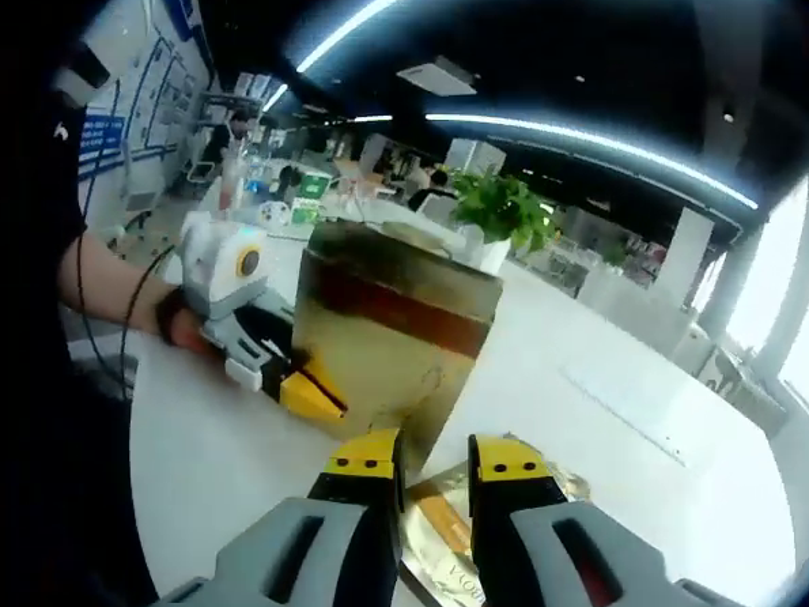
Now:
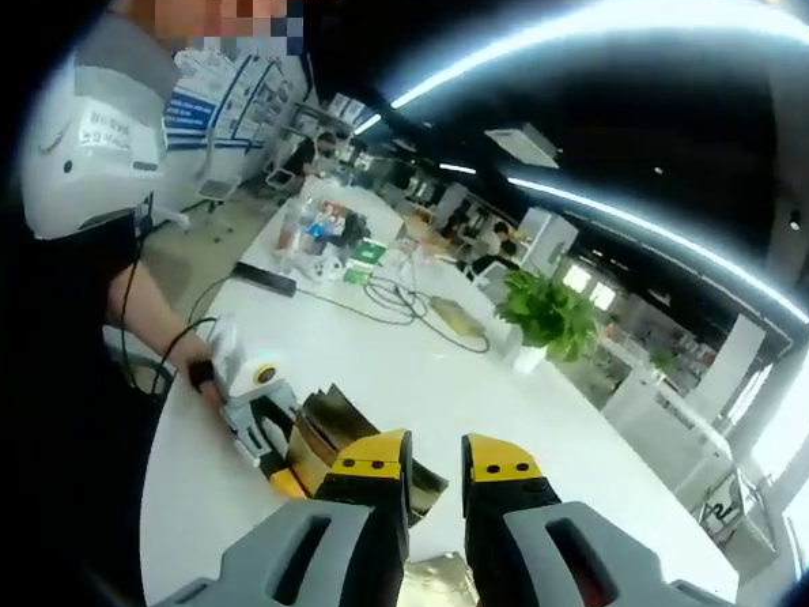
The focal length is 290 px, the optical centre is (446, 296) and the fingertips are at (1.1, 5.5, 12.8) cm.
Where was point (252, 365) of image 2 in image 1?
[232, 248]
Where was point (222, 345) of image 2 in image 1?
[193, 240]
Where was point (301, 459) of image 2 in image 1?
[312, 353]
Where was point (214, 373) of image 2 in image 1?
[185, 294]
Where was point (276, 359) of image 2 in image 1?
[258, 240]
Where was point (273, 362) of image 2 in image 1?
[256, 243]
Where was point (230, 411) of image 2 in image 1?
[213, 326]
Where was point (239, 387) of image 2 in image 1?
[220, 284]
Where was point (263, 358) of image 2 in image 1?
[243, 236]
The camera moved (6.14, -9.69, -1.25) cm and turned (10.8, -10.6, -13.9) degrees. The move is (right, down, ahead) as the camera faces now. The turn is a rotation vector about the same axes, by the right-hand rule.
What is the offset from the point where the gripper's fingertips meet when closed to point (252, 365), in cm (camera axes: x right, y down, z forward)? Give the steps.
Match in image 1: (232, 248)
Lens distortion: too large to triangulate
Depth by eye: about 21.7 cm
Right of the camera: about -17.8 cm
Down from the camera: about 6.4 cm
Offset = (right, down, depth) - fingertips = (-17.8, 6.4, 21.7) - (1.1, 5.5, 12.8) = (-18.9, 0.9, 8.9) cm
Would the fingertips close on that exact spot? no
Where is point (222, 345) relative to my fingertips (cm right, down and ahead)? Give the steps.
Match in image 1: (193, 240)
Lens distortion: too large to triangulate
Depth by eye: about 20.5 cm
Right of the camera: about -20.7 cm
Down from the camera: about 4.5 cm
Offset = (right, down, depth) - fingertips = (-20.7, 4.5, 20.5) - (1.1, 5.5, 12.8) = (-21.8, -1.0, 7.7) cm
Would the fingertips close on that exact spot? no
